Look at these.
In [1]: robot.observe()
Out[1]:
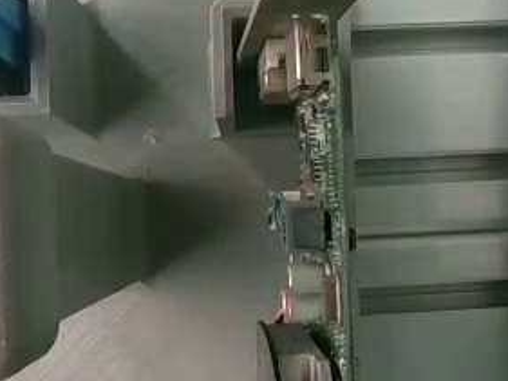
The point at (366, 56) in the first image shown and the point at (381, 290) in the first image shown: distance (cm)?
Approximately 7.2 cm.
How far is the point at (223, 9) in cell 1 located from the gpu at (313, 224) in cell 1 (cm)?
They're about 6.3 cm apart.
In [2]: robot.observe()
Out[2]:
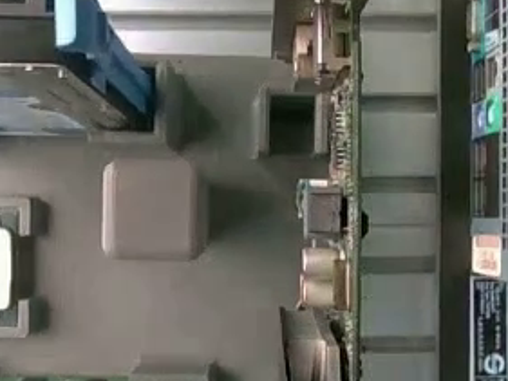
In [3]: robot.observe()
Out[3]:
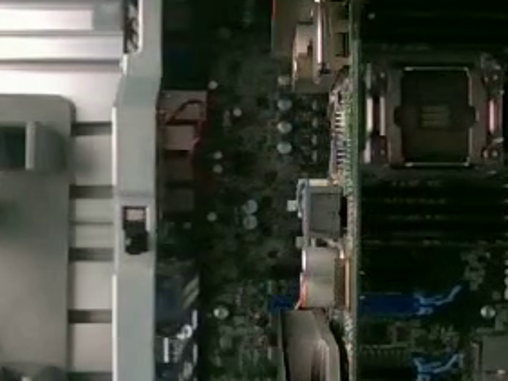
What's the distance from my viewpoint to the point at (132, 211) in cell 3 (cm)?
Somewhere near 29.0 cm.
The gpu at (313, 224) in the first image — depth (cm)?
The depth is 14.3 cm.
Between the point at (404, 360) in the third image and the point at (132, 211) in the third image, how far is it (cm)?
Straight line: 22.3 cm.
